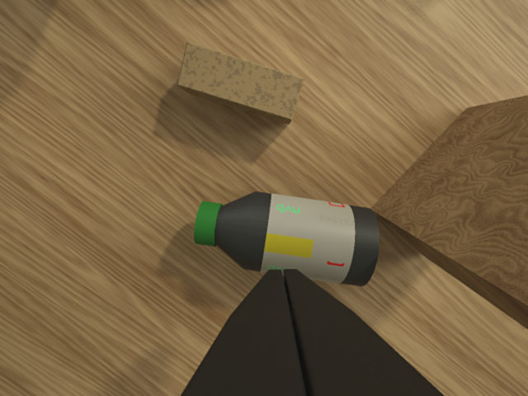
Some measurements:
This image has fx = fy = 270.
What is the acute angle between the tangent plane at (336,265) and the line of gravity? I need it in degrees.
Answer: 77
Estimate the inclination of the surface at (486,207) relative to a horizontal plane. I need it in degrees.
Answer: 90
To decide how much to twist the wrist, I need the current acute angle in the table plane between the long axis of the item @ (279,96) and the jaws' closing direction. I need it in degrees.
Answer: 18
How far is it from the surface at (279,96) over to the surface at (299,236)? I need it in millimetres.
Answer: 88
